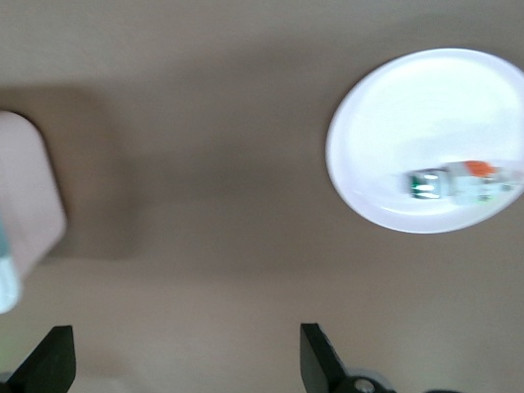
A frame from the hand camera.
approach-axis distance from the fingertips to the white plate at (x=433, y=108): 21 cm
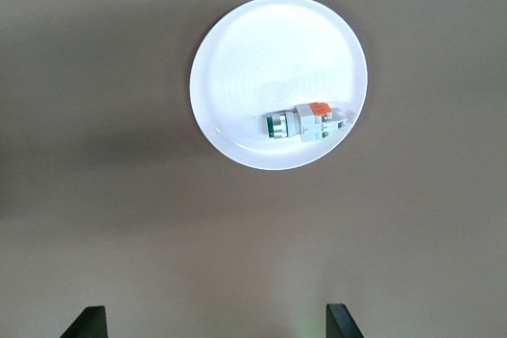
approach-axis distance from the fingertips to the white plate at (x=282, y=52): 24 cm
